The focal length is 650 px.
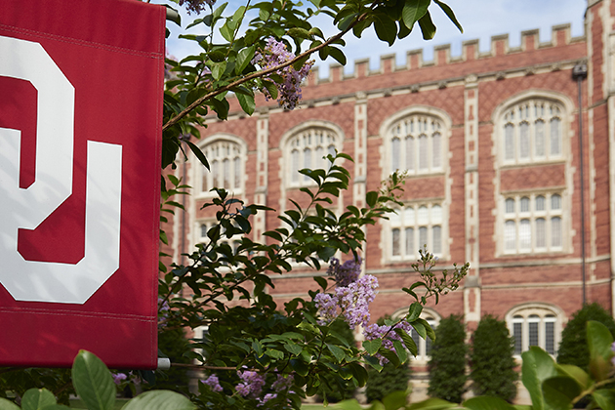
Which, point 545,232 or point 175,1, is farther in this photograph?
point 545,232

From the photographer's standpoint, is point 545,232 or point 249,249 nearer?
point 249,249

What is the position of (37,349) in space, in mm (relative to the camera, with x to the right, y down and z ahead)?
(-600, 323, 1379)

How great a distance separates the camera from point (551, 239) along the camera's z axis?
2100 centimetres

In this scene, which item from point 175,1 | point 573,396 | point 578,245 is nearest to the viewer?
point 573,396

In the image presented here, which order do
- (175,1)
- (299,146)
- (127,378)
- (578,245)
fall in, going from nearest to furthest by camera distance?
(175,1) < (127,378) < (578,245) < (299,146)

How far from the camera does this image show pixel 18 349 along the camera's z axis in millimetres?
1354

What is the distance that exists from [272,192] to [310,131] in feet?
8.68

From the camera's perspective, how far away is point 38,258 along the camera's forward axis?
1.42 metres

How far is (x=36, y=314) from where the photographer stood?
1.40 meters

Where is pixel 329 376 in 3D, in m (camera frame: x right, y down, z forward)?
(0.07, 0.63, 2.42)

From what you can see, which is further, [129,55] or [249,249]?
[249,249]

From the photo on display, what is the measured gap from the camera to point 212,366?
6.95 ft

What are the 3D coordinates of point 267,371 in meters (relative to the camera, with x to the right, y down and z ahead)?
(-0.15, 0.61, 2.38)

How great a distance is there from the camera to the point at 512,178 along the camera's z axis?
846 inches

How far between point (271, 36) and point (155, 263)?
0.96m

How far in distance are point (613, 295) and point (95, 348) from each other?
784 inches

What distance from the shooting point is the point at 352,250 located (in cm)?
292

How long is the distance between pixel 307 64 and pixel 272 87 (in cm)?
19

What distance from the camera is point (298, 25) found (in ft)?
7.10

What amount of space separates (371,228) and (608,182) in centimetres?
712

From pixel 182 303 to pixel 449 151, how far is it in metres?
20.5

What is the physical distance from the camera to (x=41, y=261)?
142 cm
